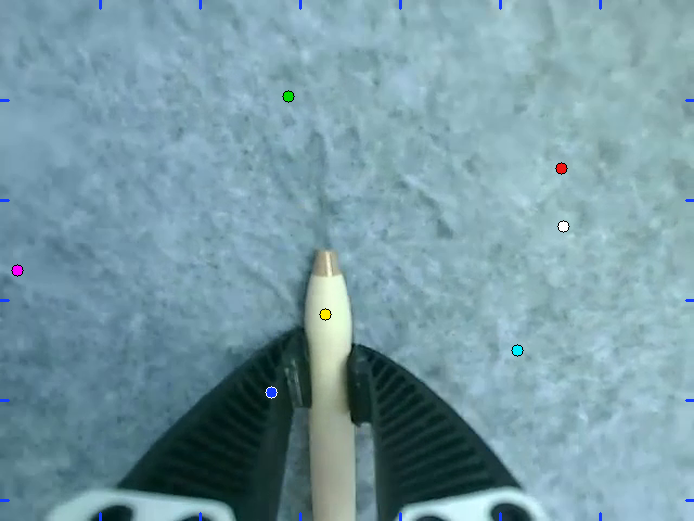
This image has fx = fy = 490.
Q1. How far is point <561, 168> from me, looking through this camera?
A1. about 11.4 cm

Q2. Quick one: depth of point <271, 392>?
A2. about 10.2 cm

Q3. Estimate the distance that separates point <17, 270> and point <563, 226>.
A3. about 12.9 cm

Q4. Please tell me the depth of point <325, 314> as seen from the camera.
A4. about 11.3 cm

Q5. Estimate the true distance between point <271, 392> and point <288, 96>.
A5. about 6.4 cm

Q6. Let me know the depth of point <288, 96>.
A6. about 10.8 cm

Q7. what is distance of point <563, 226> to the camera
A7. about 11.7 cm

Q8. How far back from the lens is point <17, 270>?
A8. about 11.5 cm

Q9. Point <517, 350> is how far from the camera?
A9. about 12.4 cm

